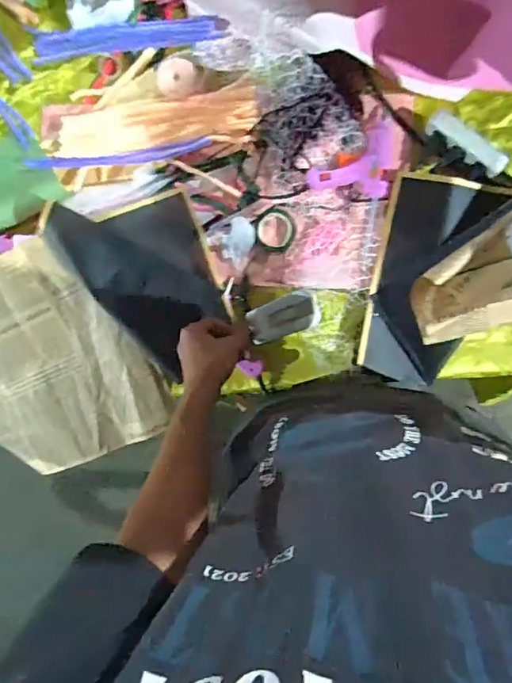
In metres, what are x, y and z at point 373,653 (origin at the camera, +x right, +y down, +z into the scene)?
(0.052, 0.138, 0.211)

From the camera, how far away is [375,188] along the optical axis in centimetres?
64.3

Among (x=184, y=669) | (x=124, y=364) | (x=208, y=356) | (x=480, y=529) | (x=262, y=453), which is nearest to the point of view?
(x=184, y=669)

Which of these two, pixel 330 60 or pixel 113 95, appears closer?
pixel 330 60

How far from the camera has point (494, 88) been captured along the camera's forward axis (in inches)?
25.37

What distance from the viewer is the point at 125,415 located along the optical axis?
0.74 metres

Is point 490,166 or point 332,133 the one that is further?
point 332,133

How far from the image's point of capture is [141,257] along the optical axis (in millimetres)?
684

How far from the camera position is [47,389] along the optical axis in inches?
29.94

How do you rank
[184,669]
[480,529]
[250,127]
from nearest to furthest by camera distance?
[184,669]
[480,529]
[250,127]

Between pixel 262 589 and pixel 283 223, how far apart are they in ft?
1.78

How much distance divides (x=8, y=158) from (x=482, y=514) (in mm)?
808

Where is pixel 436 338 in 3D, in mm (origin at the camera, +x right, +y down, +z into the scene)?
(155, -2, 408)

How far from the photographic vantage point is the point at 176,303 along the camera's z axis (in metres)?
0.71

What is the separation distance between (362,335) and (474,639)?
467mm

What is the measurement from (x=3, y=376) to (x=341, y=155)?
62.5 cm

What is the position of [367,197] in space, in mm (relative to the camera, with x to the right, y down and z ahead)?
(155, -200, 660)

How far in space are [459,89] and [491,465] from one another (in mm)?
528

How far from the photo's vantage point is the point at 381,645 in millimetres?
214

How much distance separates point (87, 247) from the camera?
665mm

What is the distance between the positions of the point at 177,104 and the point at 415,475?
1.989 feet

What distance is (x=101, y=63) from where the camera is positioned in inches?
28.09
